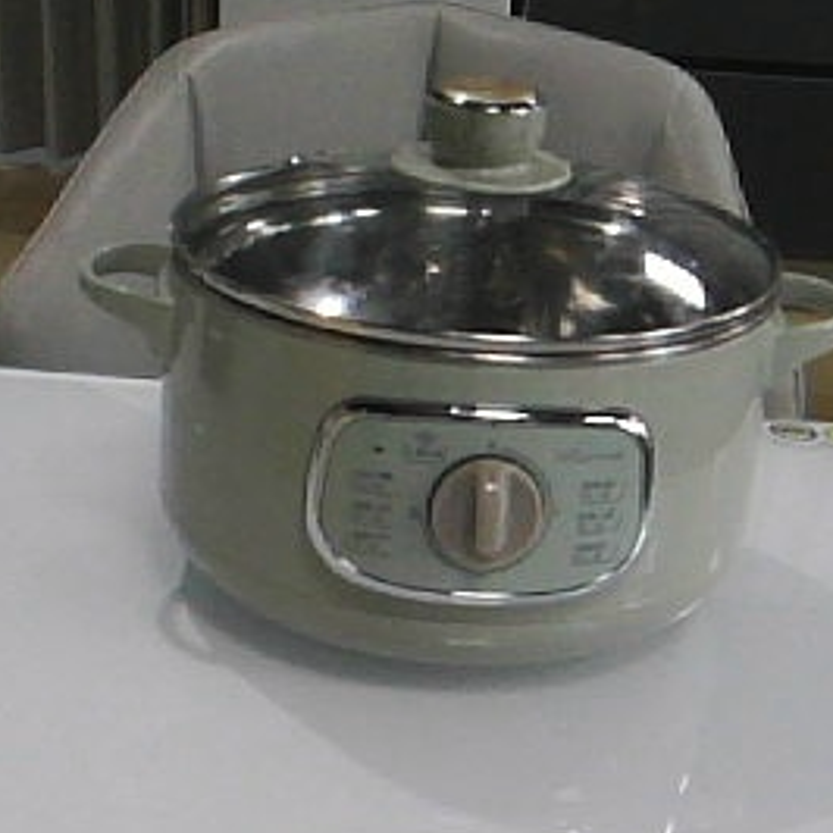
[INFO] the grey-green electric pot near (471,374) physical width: 9.7 in
